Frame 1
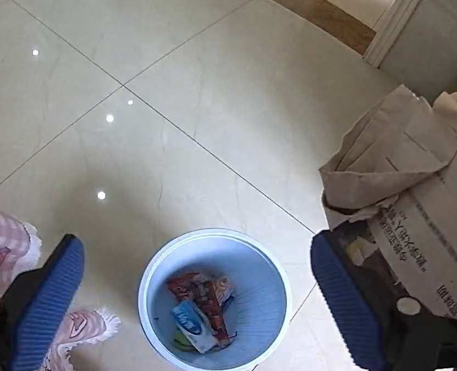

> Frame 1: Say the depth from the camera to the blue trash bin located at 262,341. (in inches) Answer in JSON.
{"answer_in": 21.3}
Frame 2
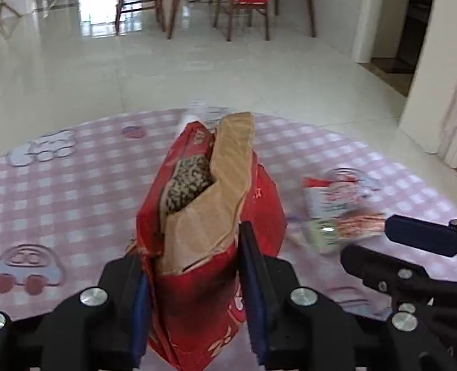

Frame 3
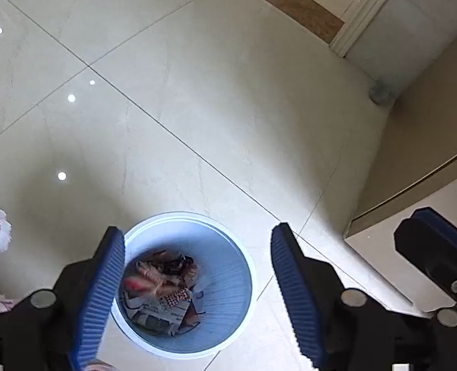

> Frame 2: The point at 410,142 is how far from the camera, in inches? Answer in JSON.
{"answer_in": 66.7}
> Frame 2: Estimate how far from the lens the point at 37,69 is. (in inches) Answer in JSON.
{"answer_in": 79.0}
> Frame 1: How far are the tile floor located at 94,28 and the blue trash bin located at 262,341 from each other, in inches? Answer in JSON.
{"answer_in": 44.3}
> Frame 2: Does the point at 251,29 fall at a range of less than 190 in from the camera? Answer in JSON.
{"answer": true}
